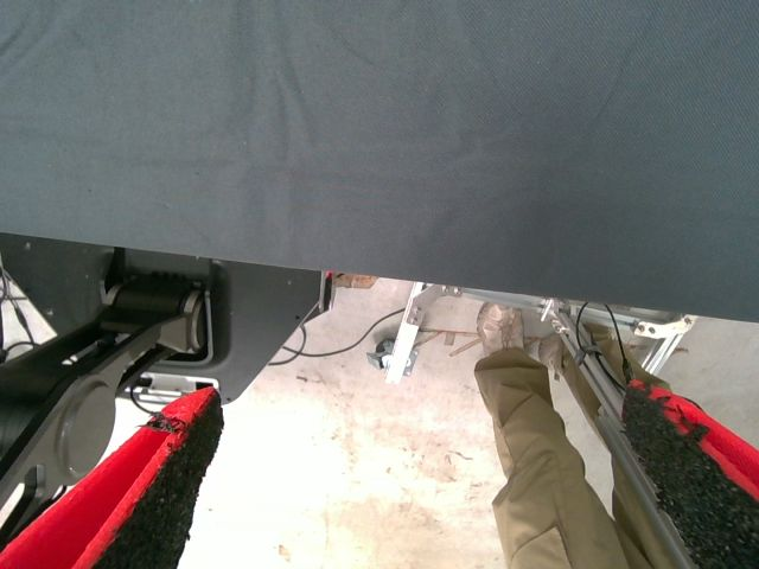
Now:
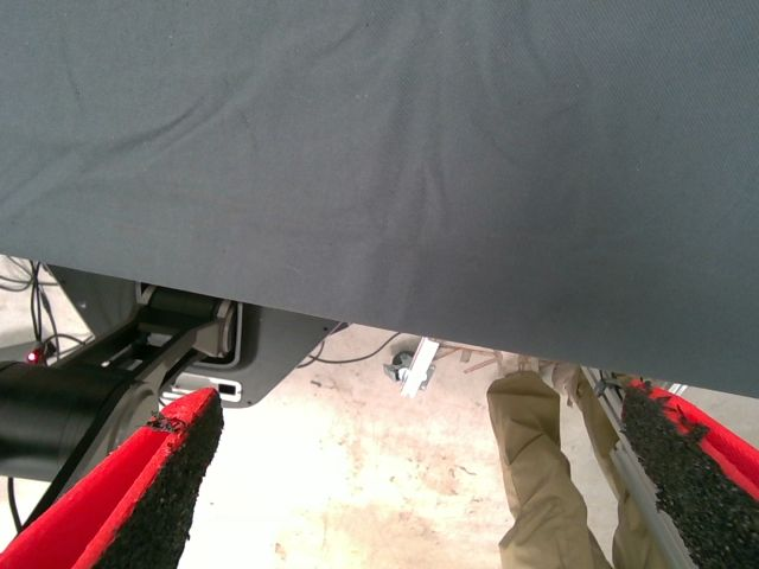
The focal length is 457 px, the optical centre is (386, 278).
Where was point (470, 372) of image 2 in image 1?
[455, 355]
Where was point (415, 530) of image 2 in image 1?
[417, 520]
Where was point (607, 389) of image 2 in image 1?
[587, 356]
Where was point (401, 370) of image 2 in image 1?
[384, 357]
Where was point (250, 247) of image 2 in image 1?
[115, 182]
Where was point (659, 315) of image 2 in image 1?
[557, 224]
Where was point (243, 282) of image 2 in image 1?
[116, 223]
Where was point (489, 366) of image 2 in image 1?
[474, 347]
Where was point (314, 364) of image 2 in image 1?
[298, 359]
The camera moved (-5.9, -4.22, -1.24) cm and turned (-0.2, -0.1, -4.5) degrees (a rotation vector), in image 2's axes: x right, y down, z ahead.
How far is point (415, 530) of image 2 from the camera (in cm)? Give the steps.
Match in image 1: (417, 520)
Lens distortion: small
Without the rotation = (417, 520) rotated by (0.2, 0.1, 4.5) degrees = (399, 520)
Shift in x = 399 - 415 = -16 px
Pixels from centre = 399 - 386 = 13 px
Depth = (focal length * move right - pixels from centre * move ahead) / shift = (457 * (-5.9) - 13 * (-1.24)) / (-16) = (-2696.3 - (-16.12)) / (-16) = -2680.18 / (-16) = 167.5 cm
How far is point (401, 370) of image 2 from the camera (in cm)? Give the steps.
Match in image 1: (384, 357)
Lens distortion: small
Without the rotation = (384, 357) rotated by (0.2, 0.1, 4.5) degrees = (379, 355)
Shift in x = 379 - 401 = -22 px
Pixels from centre = 379 - 386 = -7 px
Depth = (focal length * move right - pixels from centre * move ahead) / shift = (457 * (-5.9) - (-7) * (-1.24)) / (-22) = (-2696.3 - 8.68) / (-22) = -2704.98 / (-22) = 123.0 cm
